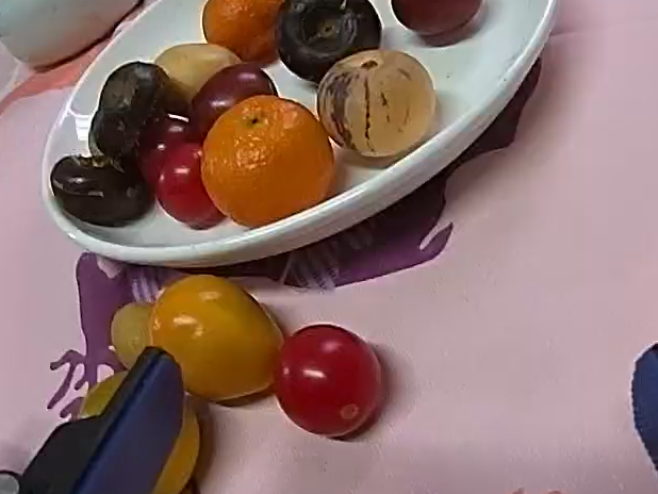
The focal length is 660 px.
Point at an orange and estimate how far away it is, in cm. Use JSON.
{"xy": [269, 164], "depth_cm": 21.0}
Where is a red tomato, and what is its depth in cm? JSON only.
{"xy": [328, 385], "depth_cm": 16.8}
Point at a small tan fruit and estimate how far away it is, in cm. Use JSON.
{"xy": [376, 102], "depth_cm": 21.8}
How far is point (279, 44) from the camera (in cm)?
28.0
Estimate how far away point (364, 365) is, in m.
0.172
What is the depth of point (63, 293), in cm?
25.9
